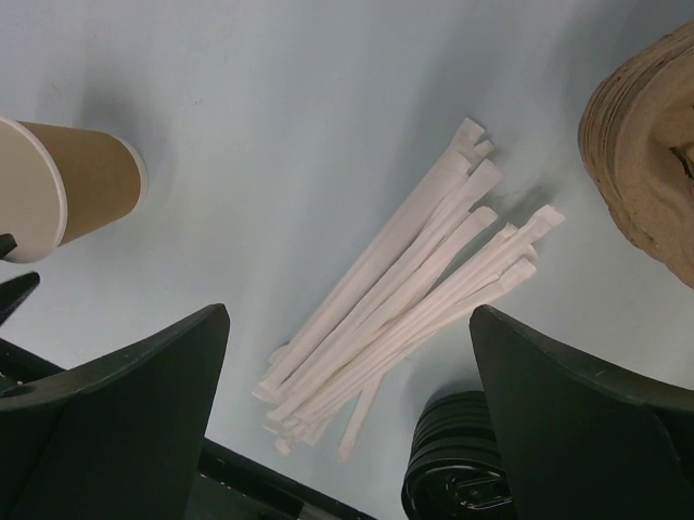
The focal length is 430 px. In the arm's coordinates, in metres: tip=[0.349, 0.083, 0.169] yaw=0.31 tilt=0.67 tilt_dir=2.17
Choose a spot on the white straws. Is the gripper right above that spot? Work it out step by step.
White straws: at (401, 293)
Spot straight below the gripper: (397, 236)
Error right in the image ≈ 0.004 m
Error up in the image ≈ -0.038 m
Image right, in the arm's axes = (cos(yaw), sin(yaw)) = (cos(0.31), sin(0.31)) = (0.952, 0.305)
Image up, in the arm's axes = (-sin(yaw), cos(yaw)) = (-0.305, 0.952)
Move = error right · image right + error up · image up = 0.004 · (0.952, 0.305) + (-0.038) · (-0.305, 0.952) = (0.015, -0.035) m
Goal = tip + move = (0.349, 0.083) + (0.015, -0.035) = (0.364, 0.048) m
Length of the move = √(0.015² + (-0.035)²) = 0.038 m
Lined up (within 0.02 m)? 0.038 ≥ 0.02, so no
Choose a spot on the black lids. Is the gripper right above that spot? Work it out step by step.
Black lids: at (461, 471)
Spot straight below the gripper: (397, 236)
Error right in the image ≈ 0.049 m
Error up in the image ≈ -0.135 m
Image right, in the arm's axes = (cos(yaw), sin(yaw)) = (cos(0.31), sin(0.31)) = (0.952, 0.305)
Image up, in the arm's axes = (-sin(yaw), cos(yaw)) = (-0.305, 0.952)
Move = error right · image right + error up · image up = 0.049 · (0.952, 0.305) + (-0.135) · (-0.305, 0.952) = (0.088, -0.114) m
Goal = tip + move = (0.349, 0.083) + (0.088, -0.114) = (0.437, -0.031) m
Length of the move = √(0.088² + (-0.114)²) = 0.144 m
Lined up (within 0.02 m)? 0.144 ≥ 0.02, so no
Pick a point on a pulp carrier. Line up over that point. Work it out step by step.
Pulp carrier: at (645, 130)
Spot straight below the gripper: (397, 236)
Error right in the image ≈ 0.102 m
Error up in the image ≈ 0.062 m
Image right, in the arm's axes = (cos(yaw), sin(yaw)) = (cos(0.31), sin(0.31)) = (0.952, 0.305)
Image up, in the arm's axes = (-sin(yaw), cos(yaw)) = (-0.305, 0.952)
Move = error right · image right + error up · image up = 0.102 · (0.952, 0.305) + 0.062 · (-0.305, 0.952) = (0.078, 0.090) m
Goal = tip + move = (0.349, 0.083) + (0.078, 0.090) = (0.427, 0.173) m
Length of the move = √(0.078² + 0.090²) = 0.119 m
Already lined up (within 0.02 m)? 0.119 ≥ 0.02, so no
